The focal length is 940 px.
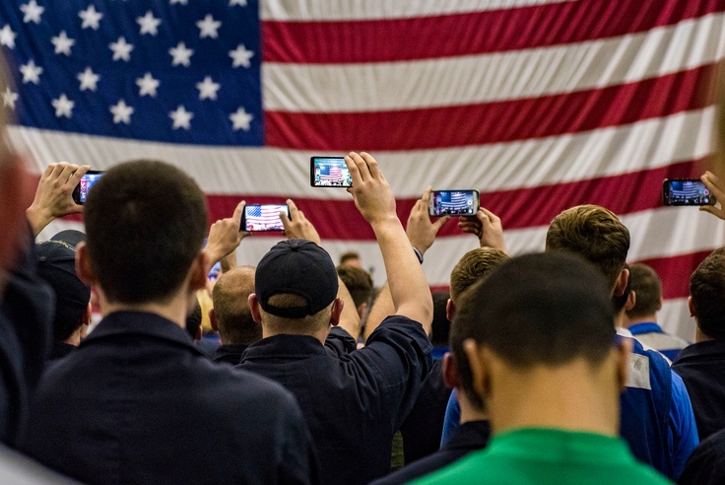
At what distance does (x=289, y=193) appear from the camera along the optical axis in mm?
7215

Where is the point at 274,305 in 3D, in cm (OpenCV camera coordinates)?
(-22, 15, 230)

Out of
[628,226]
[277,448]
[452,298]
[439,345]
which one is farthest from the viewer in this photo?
[628,226]

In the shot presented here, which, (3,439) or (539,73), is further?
(539,73)

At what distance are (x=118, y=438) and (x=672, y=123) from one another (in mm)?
5821

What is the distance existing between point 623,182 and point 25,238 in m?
6.07

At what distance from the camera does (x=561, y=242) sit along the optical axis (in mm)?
2620

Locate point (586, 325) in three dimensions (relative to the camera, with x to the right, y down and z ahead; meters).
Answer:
(0.29, 0.11, 1.25)

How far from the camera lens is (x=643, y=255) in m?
6.78

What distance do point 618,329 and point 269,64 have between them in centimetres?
487

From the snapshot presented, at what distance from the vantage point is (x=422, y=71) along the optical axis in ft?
23.2

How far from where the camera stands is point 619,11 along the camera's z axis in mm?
6806

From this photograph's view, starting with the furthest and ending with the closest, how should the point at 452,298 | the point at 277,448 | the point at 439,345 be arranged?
the point at 439,345
the point at 452,298
the point at 277,448

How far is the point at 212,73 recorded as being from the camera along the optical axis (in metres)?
7.15

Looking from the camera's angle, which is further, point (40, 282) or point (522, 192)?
point (522, 192)

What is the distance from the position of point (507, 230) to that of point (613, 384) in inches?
229

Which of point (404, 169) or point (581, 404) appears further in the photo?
point (404, 169)

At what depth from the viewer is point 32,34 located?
702 cm

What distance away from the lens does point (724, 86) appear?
0.62m

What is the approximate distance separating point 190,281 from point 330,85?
550 cm

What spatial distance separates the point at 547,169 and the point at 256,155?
2.17 meters

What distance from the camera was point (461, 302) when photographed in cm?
161

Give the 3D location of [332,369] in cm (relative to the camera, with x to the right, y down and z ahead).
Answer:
(-7, 30, 227)
